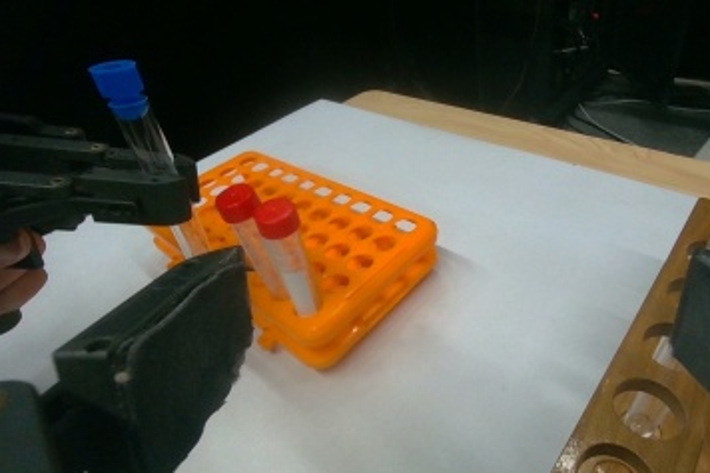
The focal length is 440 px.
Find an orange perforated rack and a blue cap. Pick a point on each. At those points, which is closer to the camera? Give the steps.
Orange perforated rack: at (367, 238), depth ≈ 30.1 cm
Blue cap: at (116, 74), depth ≈ 16.9 cm
Compare the depths: 16.9 < 30.1
Closer to the camera: blue cap
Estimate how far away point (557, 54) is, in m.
1.608
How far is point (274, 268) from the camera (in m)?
0.238
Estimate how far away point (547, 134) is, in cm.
51.6
